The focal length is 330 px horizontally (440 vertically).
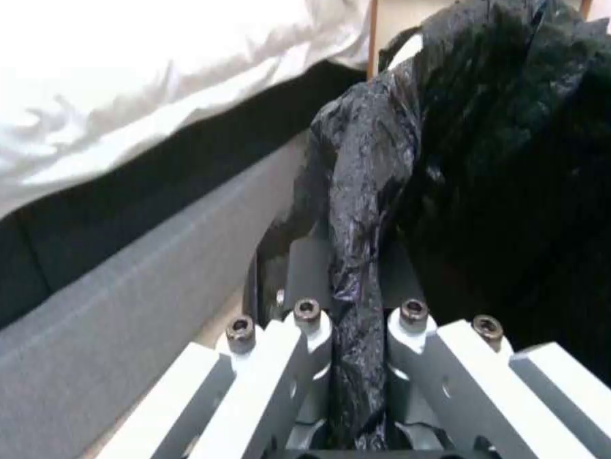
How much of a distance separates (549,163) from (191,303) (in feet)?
1.85

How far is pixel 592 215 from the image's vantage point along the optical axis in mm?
160

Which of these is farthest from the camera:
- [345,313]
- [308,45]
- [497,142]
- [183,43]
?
[308,45]

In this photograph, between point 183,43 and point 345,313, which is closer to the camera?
point 345,313

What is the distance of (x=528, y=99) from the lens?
0.15 metres

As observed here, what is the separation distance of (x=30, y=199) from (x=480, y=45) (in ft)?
1.41

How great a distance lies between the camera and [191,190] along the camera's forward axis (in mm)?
566

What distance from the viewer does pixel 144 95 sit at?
0.41m

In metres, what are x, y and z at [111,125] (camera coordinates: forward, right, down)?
(0.392, -0.226, -0.091)

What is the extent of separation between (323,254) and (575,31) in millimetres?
131

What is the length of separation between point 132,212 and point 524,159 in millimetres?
489

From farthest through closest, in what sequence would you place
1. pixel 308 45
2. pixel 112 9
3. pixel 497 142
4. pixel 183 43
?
pixel 308 45 > pixel 183 43 > pixel 112 9 > pixel 497 142

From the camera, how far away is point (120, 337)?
500 mm

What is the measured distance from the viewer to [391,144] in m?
0.11

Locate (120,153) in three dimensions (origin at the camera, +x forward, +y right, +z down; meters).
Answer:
(0.414, -0.228, -0.070)

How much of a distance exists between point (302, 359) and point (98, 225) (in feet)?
1.53

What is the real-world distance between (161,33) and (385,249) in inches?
15.54

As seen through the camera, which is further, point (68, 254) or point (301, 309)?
point (68, 254)

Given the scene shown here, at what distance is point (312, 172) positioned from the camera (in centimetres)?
13.9

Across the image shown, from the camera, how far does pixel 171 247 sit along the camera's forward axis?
1.779ft

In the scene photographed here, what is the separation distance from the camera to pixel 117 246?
0.49m

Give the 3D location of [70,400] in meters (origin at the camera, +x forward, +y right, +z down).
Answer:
(0.459, -0.321, 0.176)

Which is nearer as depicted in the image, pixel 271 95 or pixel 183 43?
pixel 183 43
